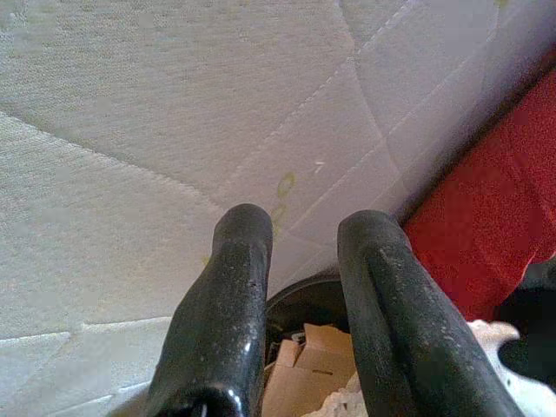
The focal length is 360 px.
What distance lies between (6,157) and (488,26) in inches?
11.57

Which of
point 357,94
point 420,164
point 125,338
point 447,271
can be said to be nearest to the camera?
point 357,94

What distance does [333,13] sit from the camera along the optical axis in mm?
152

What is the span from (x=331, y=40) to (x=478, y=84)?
208 millimetres

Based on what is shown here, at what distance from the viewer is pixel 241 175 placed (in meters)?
0.190

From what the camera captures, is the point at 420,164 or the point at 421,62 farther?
the point at 420,164

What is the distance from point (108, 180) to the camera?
143 mm

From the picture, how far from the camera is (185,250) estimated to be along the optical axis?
21.2 cm

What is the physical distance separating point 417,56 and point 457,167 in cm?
23.1

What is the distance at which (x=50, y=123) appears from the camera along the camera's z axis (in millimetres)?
114

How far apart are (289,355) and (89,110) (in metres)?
0.389

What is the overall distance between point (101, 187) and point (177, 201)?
0.039 m

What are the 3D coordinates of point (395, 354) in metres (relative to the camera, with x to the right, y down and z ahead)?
(0.019, 0.024, 0.058)

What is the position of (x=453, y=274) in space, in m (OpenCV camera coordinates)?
(0.198, 0.077, 0.402)

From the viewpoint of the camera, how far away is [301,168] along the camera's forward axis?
22.3 centimetres

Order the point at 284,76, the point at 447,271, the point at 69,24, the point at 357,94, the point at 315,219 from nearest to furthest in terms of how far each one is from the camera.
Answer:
the point at 69,24
the point at 284,76
the point at 357,94
the point at 315,219
the point at 447,271

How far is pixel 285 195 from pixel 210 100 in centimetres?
10.1

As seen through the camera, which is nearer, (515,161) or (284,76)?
(284,76)

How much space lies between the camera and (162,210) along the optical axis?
6.87 inches

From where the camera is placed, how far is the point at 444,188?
41.5 centimetres

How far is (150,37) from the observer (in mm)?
114

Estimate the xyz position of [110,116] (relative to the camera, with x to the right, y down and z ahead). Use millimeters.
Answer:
(-60, -32, 124)

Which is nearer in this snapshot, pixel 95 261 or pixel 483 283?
pixel 95 261
